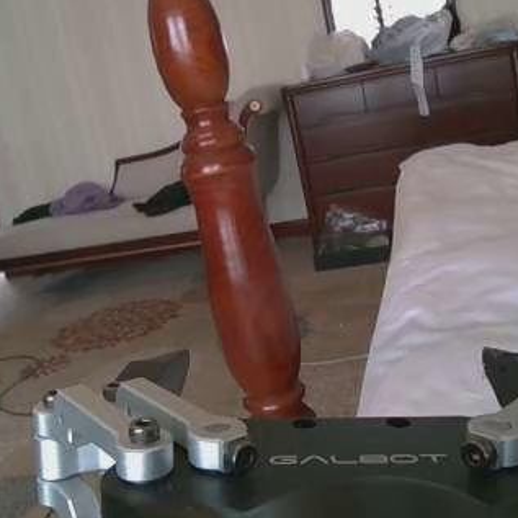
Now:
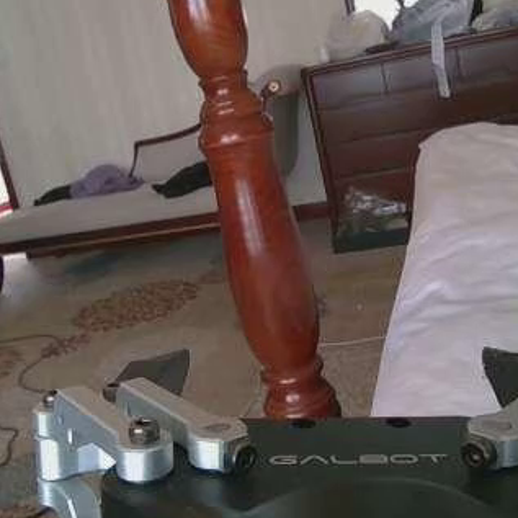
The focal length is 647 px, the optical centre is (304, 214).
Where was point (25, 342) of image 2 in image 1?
[3, 363]
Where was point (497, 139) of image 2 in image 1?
[475, 161]
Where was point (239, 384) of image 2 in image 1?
[222, 404]
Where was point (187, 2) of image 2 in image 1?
[169, 36]
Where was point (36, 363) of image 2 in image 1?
[15, 385]
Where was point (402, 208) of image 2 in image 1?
[383, 225]
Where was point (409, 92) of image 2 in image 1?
[388, 110]
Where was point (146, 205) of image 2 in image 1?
[126, 223]
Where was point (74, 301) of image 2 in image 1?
[53, 321]
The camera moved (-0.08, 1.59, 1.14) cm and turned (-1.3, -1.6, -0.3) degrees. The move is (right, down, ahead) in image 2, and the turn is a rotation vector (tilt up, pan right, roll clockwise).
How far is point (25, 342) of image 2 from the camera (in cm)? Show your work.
Match in image 1: (3, 363)
Lens distortion: small
Without the rotation = (3, 363) rotated by (1.3, 1.6, 0.3) degrees = (25, 344)
Disparity in y = 344 − 342 = 2 px, too small to triangulate
Estimated depth ≈ 267.6 cm
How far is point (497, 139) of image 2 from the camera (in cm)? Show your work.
Match in image 1: (475, 161)
Lens distortion: small
Without the rotation = (475, 161) rotated by (1.3, 1.6, 0.3) degrees = (495, 147)
Disparity in y = 147 − 139 = 8 px, too small to triangulate
Estimated depth ≈ 151.5 cm
